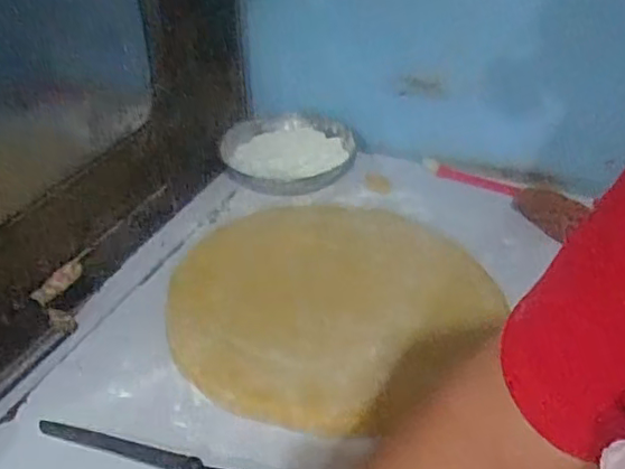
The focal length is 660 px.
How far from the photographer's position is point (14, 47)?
40.32 inches

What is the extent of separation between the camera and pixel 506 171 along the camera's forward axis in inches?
50.81

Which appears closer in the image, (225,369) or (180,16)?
(225,369)

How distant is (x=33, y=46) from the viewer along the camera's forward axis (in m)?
1.017

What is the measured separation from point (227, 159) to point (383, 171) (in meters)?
0.309

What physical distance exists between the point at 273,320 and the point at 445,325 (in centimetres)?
23.7

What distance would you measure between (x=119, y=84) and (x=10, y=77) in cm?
17.8

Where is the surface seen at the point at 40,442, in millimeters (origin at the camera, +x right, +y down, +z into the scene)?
(-310, 238, 763)

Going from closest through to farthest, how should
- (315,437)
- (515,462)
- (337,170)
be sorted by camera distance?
(515,462) < (315,437) < (337,170)

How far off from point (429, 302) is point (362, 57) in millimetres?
489

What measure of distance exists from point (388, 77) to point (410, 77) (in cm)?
4.3

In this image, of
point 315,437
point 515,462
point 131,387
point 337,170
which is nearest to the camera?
point 515,462

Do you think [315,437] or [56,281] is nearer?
[315,437]

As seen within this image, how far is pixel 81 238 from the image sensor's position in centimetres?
101.9

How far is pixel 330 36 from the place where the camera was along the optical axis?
109.2cm

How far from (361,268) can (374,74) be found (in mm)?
447

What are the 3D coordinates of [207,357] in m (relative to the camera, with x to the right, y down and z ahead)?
(-0.127, 0.149, 0.805)

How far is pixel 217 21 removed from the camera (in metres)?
1.010

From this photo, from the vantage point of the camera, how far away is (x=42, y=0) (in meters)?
0.931

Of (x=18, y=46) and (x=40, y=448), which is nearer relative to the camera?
(x=40, y=448)

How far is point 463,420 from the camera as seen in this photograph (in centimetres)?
42.2

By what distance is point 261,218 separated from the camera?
1084 millimetres

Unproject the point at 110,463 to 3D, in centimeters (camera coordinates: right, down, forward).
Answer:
(-22.4, 25.5, 73.9)
